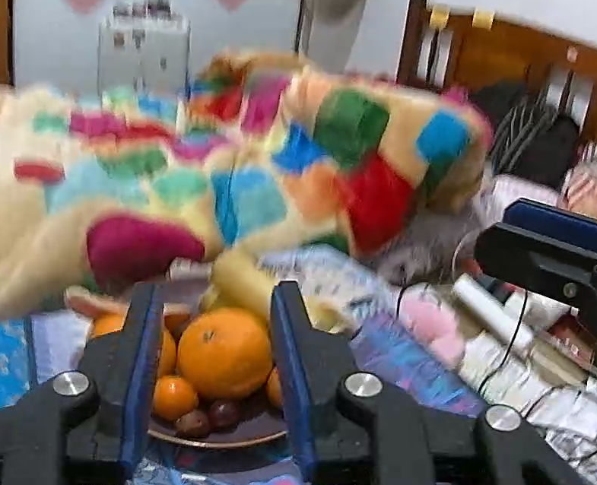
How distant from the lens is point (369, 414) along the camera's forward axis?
78mm

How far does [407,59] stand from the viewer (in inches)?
67.94

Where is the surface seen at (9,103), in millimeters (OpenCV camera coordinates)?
(-613, -288, 828)

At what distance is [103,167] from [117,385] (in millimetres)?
698

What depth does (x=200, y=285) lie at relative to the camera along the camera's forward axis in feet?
1.380

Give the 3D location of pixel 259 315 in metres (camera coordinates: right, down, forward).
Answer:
(-0.027, 0.052, 0.331)

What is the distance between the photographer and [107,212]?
1.752 ft

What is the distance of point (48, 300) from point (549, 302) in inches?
31.00

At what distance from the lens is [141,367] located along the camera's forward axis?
87 mm

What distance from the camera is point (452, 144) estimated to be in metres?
0.739

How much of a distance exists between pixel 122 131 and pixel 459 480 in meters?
1.001

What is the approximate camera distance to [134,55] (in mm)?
1592

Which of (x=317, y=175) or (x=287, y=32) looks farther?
(x=287, y=32)

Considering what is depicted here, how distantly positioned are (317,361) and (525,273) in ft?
0.291

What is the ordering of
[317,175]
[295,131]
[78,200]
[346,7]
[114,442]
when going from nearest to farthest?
1. [114,442]
2. [78,200]
3. [317,175]
4. [295,131]
5. [346,7]

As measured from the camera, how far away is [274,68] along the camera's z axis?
104.5cm

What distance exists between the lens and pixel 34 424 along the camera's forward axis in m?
0.066

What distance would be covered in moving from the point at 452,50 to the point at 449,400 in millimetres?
1499

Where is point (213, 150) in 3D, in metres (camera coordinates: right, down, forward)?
(-0.148, -0.160, 0.797)

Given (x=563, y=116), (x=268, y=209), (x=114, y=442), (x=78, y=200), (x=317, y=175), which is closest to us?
(x=114, y=442)

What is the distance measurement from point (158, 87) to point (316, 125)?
1.049 meters

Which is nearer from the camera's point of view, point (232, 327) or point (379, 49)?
point (232, 327)

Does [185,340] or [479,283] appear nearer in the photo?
[185,340]
